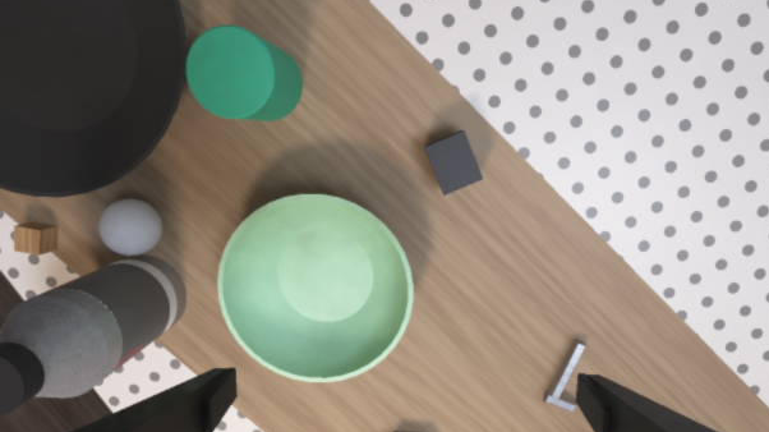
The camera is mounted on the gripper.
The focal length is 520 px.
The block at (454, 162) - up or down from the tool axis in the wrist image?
up
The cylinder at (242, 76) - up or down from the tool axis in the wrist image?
up
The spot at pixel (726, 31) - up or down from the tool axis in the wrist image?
up
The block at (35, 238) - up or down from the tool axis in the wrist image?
up
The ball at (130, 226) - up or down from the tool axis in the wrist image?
up
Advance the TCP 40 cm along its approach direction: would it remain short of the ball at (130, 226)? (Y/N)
N
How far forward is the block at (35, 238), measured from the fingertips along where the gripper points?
18.2 cm
